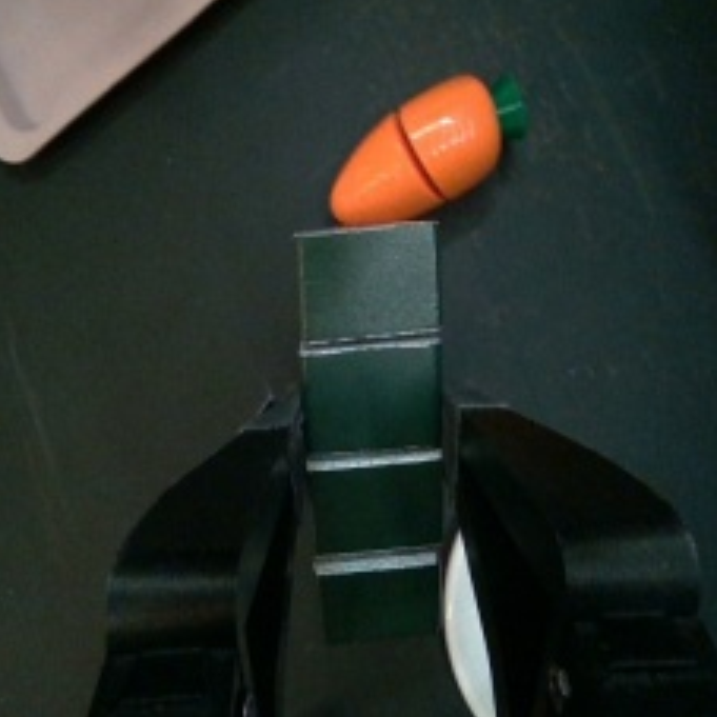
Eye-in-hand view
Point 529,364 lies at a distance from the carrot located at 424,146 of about 8 centimetres.
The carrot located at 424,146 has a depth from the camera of 20 centimetres.
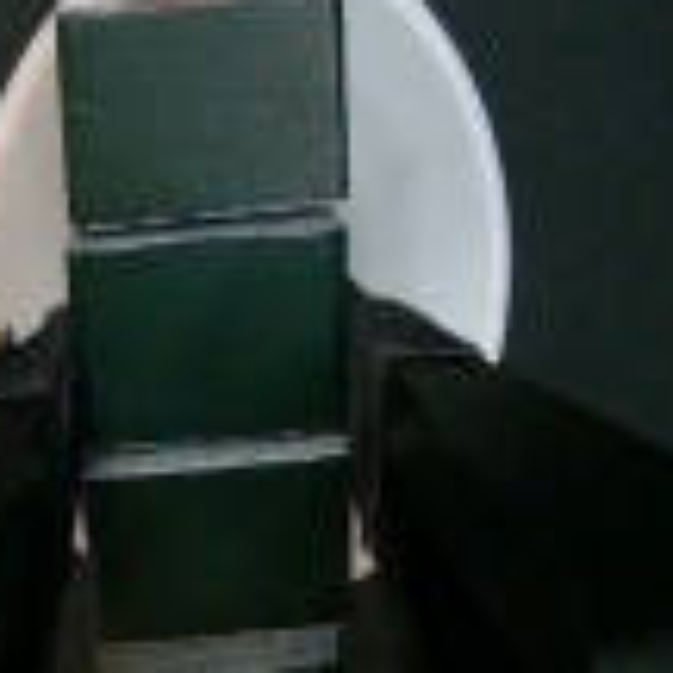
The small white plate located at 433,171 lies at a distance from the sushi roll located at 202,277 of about 8 centimetres.
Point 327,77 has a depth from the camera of 11 centimetres.
